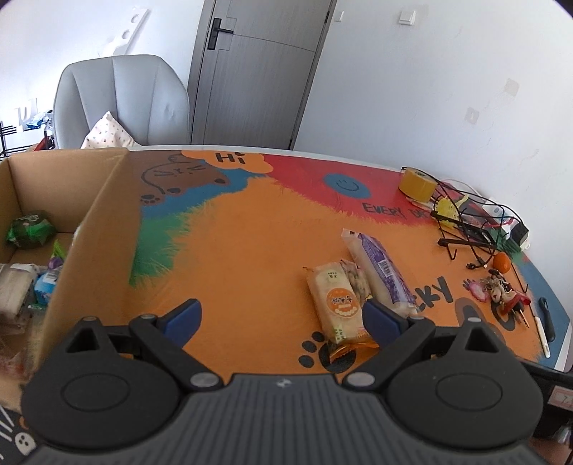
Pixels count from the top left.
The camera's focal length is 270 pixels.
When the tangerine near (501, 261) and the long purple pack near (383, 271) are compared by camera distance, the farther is the tangerine.
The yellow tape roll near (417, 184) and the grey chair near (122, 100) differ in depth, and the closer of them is the yellow tape roll.
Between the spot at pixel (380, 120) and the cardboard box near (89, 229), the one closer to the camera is the cardboard box near (89, 229).
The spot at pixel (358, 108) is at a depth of 1289mm.
